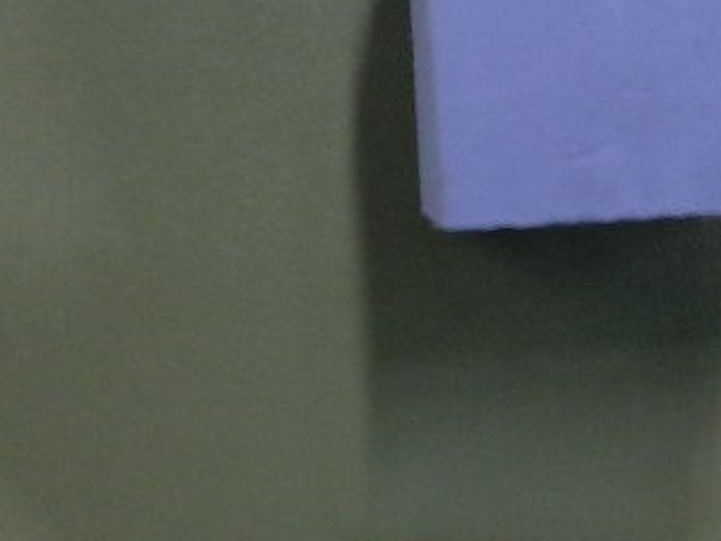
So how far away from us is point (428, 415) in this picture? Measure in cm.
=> It's 17 centimetres away.
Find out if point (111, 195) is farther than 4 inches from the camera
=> Yes.
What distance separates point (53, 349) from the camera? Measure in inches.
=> Depth: 7 inches.
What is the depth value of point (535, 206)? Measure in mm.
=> Somewhere near 110 millimetres.
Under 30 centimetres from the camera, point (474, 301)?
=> Yes.
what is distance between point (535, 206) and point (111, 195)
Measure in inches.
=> approx 3 inches
